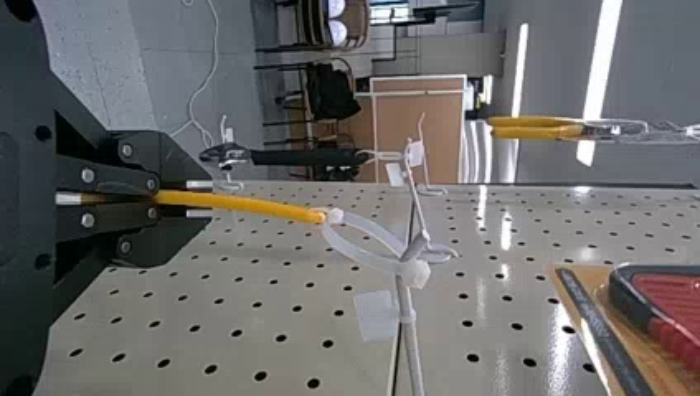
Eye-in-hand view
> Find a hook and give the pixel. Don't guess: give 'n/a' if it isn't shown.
(410,347)
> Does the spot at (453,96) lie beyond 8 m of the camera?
no
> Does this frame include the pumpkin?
no
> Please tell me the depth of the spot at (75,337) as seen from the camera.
about 0.22 m
